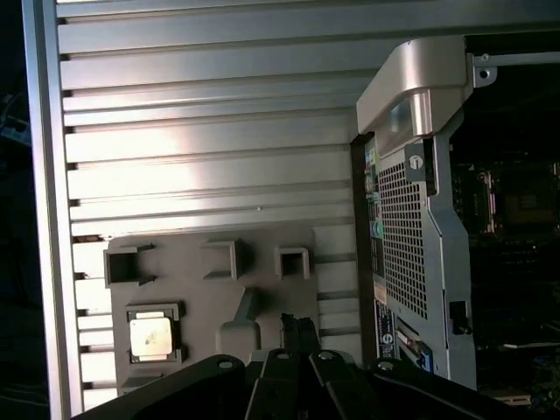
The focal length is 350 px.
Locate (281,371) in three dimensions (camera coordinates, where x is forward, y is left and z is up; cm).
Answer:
(10.6, -0.1, -4.7)

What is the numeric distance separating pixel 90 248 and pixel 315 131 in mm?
272

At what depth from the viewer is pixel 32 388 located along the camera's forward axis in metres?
1.204

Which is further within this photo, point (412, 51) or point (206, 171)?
point (206, 171)

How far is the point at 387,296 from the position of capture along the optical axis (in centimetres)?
31.2

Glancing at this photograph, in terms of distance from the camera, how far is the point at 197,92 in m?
0.372

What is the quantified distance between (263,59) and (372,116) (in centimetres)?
16.0

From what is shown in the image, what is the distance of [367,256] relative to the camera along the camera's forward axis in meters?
0.354

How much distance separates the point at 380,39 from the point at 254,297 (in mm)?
302

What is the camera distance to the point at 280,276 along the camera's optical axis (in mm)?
326

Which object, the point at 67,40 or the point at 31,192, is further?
the point at 31,192

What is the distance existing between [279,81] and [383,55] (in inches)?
4.54

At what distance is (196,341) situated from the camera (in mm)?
364

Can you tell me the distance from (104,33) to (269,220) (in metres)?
0.270

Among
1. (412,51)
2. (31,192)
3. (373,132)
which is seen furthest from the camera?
(31,192)

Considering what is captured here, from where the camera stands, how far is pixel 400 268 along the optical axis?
0.903ft

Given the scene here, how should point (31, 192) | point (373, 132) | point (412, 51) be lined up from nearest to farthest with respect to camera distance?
point (412, 51), point (373, 132), point (31, 192)

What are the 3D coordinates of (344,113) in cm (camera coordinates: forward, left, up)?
(37.0, -7.1, 11.0)

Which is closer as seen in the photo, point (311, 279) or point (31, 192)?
point (311, 279)

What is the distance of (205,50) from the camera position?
0.371m

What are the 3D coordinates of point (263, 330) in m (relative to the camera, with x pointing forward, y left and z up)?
(0.365, 0.015, -0.120)

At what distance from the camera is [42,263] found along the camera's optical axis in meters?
0.369

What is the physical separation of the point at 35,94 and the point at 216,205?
9.04 inches
